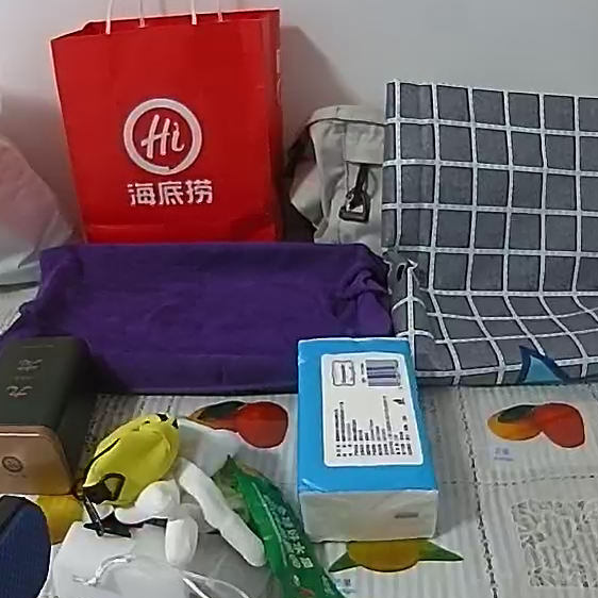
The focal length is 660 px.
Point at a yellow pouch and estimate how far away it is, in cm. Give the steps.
Position in the image: (133, 448)
Edges: (111, 430), (150, 484)
Apparent span = √((150 − 111)² + (484 − 430)²) = 67 px
True span ≈ 4.0 cm
Distance = focal length × true span / apparent span = 660 × 4.0 / 67 = 39.4 cm
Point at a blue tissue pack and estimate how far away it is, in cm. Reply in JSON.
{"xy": [366, 431], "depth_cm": 43.8}
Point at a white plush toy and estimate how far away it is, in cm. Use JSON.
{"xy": [187, 505], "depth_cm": 37.7}
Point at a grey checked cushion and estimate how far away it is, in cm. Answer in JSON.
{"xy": [516, 220], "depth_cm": 64.5}
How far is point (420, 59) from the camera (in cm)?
74.3
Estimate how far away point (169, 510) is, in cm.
36.7
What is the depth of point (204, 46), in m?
0.613
